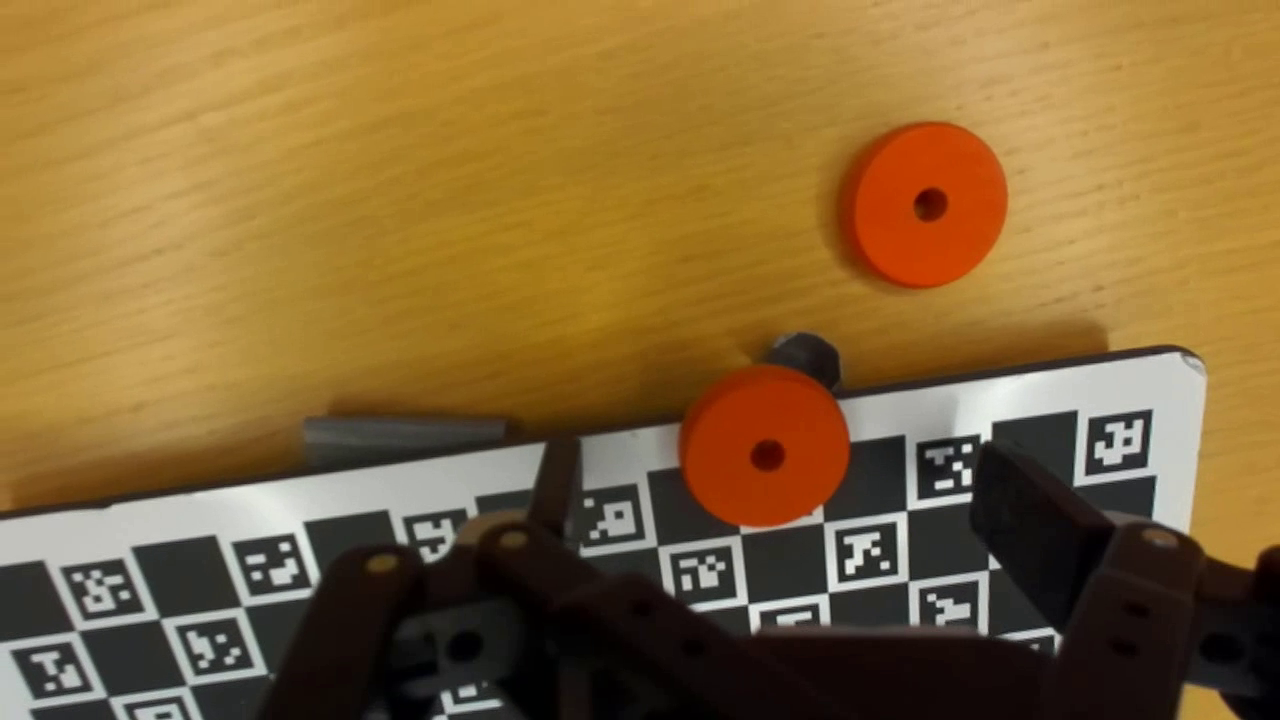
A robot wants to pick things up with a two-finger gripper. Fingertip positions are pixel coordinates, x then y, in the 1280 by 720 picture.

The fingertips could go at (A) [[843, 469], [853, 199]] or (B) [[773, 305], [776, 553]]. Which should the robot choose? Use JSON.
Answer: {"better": "B", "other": "slips"}

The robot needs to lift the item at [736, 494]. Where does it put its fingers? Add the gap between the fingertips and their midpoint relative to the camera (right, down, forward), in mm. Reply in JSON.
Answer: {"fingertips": [[640, 491], [881, 381]], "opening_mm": 59, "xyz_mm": [26, 16, 165]}

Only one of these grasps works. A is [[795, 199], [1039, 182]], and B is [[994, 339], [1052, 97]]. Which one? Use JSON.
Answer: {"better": "A", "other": "slips"}

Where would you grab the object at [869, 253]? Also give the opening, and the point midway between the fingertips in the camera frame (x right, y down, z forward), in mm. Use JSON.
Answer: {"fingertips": [[895, 328], [941, 75]], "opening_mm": 59, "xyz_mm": [65, -38, 175]}

